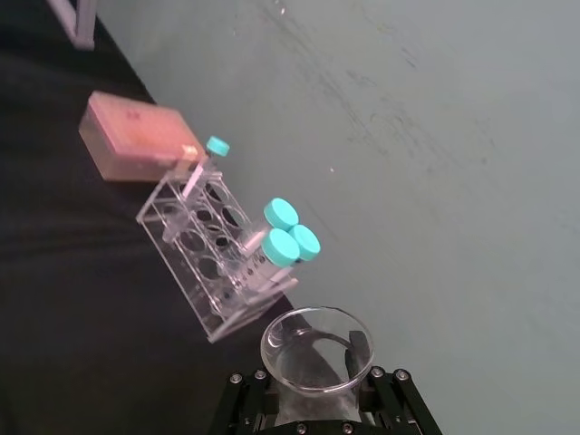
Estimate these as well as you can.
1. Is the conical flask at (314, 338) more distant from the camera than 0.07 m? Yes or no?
yes
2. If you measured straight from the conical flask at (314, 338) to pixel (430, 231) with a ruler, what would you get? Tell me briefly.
The distance is about 0.530 m.
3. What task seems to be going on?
Handling lab glassware with a gripper
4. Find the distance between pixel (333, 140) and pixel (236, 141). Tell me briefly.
Somewhere around 0.253 m.
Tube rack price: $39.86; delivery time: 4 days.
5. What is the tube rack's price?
The tube rack's price is $39.86.
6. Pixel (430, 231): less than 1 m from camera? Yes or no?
yes
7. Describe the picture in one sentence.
A black gripper holds a clear glass vessel near a clear rack of tubes with turquoise caps and a pink box, on a black surface beside a grey area.
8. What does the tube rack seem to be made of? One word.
Plastic
